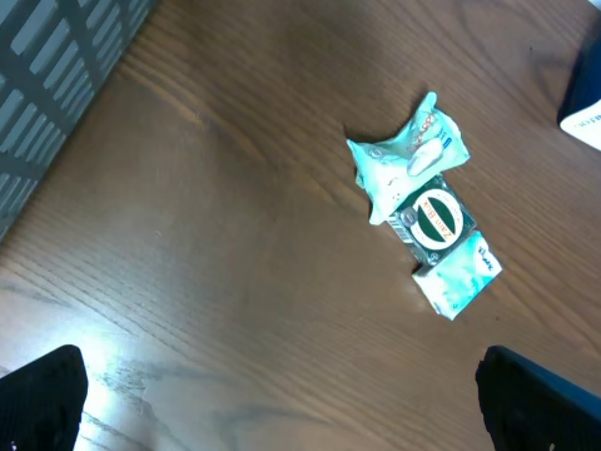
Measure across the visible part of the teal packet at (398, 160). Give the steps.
Real size ≈ 10.7 cm
Endpoints: (359, 184), (457, 126)
Size in the image = √((457 − 359)² + (184 − 126)²) = 114 px
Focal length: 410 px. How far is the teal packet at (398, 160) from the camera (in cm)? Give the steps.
Distance from the camera = focal length × real size ÷ size in the image = 410 × 10.7 ÷ 114 = 38.5 cm
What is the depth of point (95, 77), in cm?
29.5
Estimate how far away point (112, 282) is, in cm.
33.2
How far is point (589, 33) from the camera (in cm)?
45.2
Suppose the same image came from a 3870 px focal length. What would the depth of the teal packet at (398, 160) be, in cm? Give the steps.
Distance from the camera = focal length × real size ÷ size in the image = 3870 × 10.7 ÷ 114 = 363.2 cm
